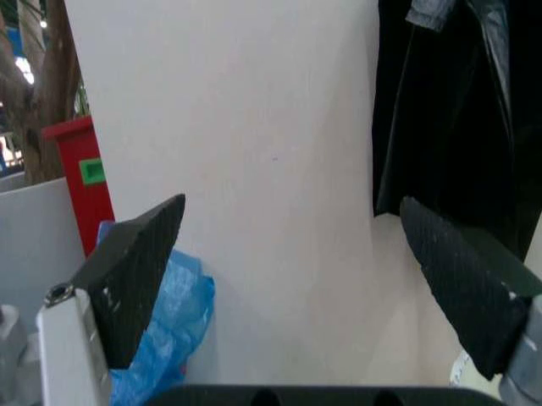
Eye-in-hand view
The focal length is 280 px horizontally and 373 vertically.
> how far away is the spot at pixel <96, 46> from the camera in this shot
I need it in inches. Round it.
Depth: 16 in.
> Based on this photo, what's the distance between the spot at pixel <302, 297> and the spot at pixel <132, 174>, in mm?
Somewhere around 331 mm.
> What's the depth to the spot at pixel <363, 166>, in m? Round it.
That's 0.45 m.
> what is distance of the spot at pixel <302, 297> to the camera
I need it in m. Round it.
About 0.50 m.
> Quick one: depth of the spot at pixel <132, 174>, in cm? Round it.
I'd estimate 44 cm.
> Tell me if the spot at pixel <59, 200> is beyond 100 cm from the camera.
No.
